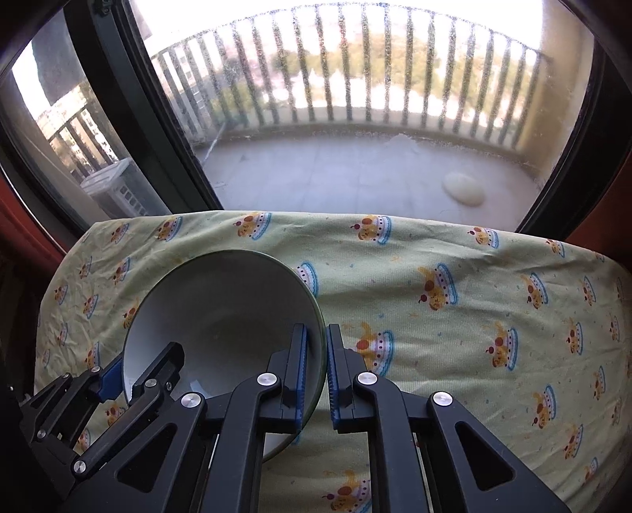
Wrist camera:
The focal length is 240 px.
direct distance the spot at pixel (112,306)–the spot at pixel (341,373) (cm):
28
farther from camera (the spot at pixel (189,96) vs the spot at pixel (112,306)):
spot at pixel (189,96)
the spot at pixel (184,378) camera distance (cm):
14
